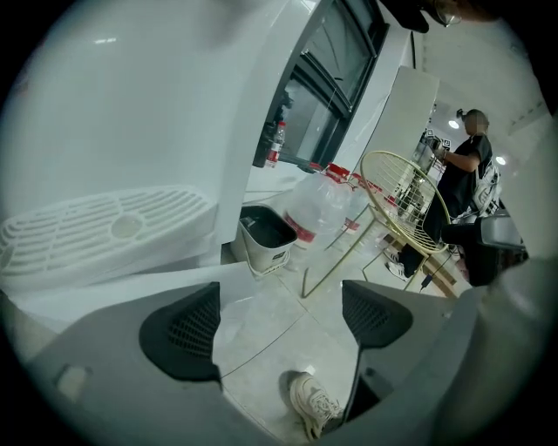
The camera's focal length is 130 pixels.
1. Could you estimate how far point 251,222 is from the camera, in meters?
Approximately 0.568 m
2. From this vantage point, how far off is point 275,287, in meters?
Approximately 0.523 m
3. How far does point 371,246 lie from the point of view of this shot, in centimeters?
Approximately 93.0 cm
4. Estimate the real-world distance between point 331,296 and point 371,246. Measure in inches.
Approximately 25.3 in
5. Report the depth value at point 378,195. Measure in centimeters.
Approximately 79.4 cm
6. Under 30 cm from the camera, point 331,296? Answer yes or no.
No
